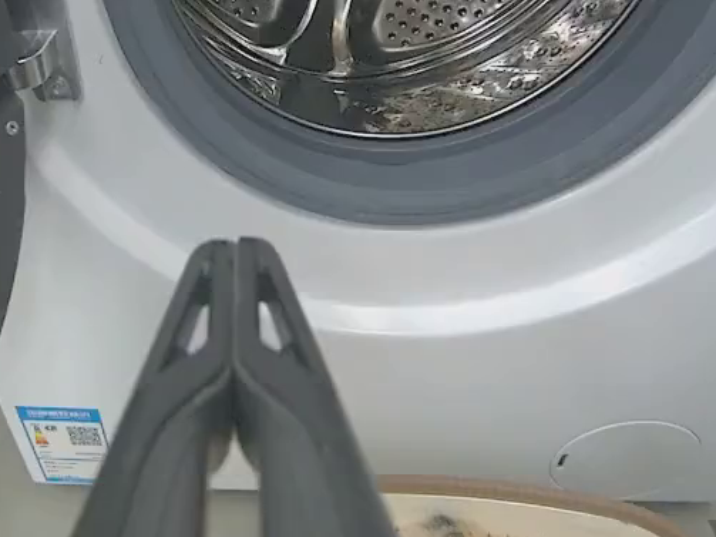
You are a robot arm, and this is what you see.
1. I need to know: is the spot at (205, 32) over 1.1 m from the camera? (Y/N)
N
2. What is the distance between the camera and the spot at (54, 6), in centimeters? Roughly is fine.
Around 34 cm
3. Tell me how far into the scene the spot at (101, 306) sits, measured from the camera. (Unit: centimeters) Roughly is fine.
Around 46 cm
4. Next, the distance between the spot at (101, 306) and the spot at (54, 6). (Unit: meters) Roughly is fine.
Around 0.20 m
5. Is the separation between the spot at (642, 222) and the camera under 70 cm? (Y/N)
Y
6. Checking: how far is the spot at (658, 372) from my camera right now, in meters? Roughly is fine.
Around 0.52 m
